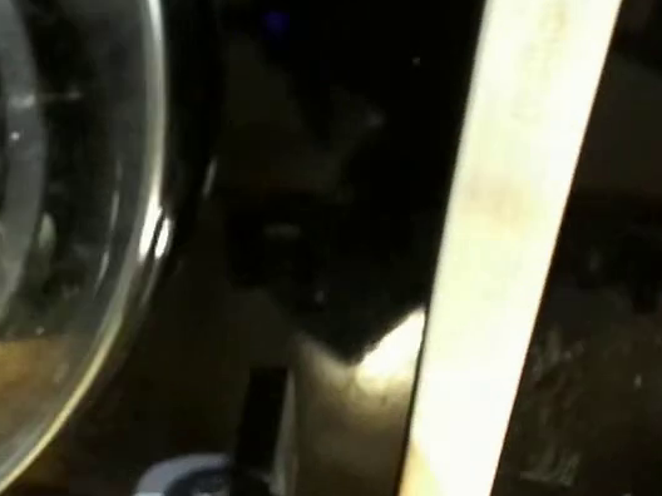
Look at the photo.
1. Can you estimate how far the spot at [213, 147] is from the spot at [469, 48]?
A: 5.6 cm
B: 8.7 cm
A
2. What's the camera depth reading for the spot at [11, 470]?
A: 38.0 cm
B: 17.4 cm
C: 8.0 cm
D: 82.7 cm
B
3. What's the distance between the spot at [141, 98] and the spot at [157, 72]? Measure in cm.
0.7 cm
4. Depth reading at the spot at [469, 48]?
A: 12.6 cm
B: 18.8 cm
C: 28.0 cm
B
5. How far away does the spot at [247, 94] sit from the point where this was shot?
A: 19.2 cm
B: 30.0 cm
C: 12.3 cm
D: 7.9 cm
A
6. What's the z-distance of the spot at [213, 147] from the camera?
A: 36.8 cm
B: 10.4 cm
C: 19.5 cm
C
